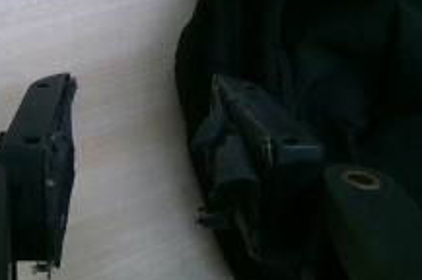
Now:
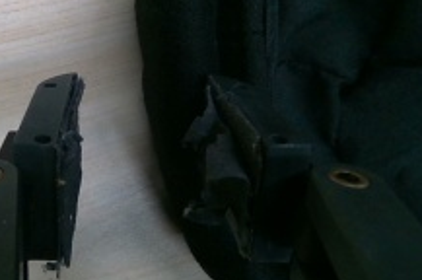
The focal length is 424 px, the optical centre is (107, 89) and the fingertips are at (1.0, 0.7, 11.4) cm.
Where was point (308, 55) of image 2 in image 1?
[322, 110]
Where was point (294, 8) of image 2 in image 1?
[304, 73]
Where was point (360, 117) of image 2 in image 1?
[376, 160]
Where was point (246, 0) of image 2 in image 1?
[266, 70]
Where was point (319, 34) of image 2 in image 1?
[329, 92]
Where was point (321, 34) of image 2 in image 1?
[331, 92]
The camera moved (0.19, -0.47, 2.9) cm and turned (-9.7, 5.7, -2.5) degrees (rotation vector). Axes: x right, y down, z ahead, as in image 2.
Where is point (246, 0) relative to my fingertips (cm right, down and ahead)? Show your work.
In image 1: (266, 70)
Lens distortion: small
Without the rotation = (266, 70) rotated by (9.7, -5.7, 2.5) degrees = (224, 5)
Shift in x = 224 - 246 = -22 px
Pixels from centre = 224 - 107 = 117 px
Depth = (focal length * move right - pixels from centre * move ahead) / shift = (424 * 0.19 - 117 * 2.9) / (-22) = (80.56 - 339.3) / (-22) = -258.74 / (-22) = 11.8 cm
Right of the camera = (x - centre x) * depth / focal length = (246 - 107) * 11.8 / 424 = 3.9 cm
Down from the camera = (y - centre y) * depth / focal length = (0 - 89) * 11.8 / 424 = -2.5 cm
Offset = (right, down, depth) - fingertips = (3.9, -2.5, 11.8) - (1.0, 0.7, 11.4) = (2.9, -3.2, 0.4) cm
Would the fingertips close on that exact spot? no
